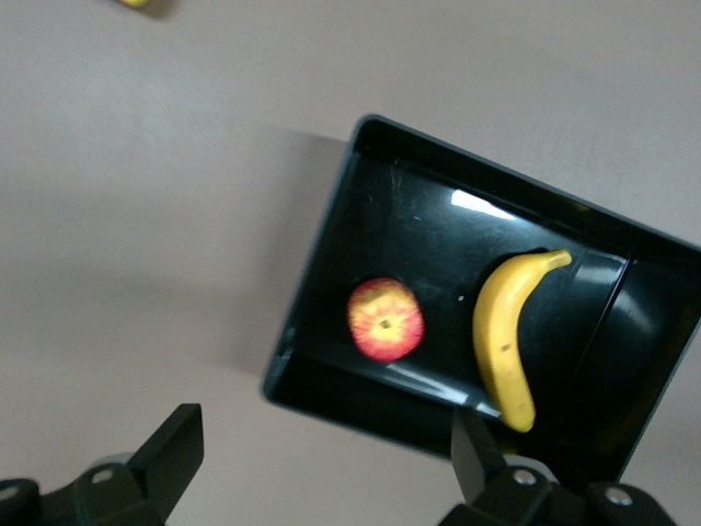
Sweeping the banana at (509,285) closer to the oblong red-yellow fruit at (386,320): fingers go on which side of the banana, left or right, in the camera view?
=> right
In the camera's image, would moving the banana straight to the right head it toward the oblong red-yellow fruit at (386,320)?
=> no
